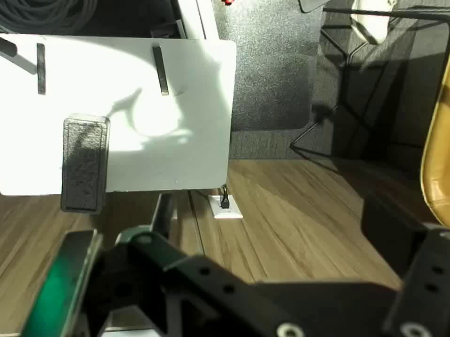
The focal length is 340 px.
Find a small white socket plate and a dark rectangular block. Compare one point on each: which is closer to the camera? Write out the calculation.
Small white socket plate: pixel (232, 213), depth ~ 97.5 cm
Dark rectangular block: pixel (85, 164), depth ~ 42.6 cm
Depths: 42.6 < 97.5
Answer: dark rectangular block
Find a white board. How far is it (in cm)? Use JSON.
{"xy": [191, 164], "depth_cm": 46.2}
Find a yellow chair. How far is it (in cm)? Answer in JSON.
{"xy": [440, 154], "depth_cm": 71.5}
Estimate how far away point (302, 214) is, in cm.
98.6
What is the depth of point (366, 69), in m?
1.294
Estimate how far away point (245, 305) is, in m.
0.078
